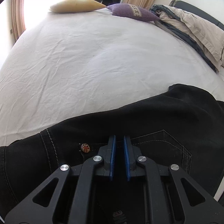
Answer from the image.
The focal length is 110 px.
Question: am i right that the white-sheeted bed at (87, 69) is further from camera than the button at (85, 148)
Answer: Yes.

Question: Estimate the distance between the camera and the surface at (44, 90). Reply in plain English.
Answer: Maybe 0.148 m.

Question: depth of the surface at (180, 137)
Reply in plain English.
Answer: Close to 0.138 m.

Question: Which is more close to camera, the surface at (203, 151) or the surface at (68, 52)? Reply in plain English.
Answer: Looks like the surface at (203, 151).

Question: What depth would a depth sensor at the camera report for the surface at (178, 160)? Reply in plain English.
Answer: Roughly 0.120 m from the viewpoint.

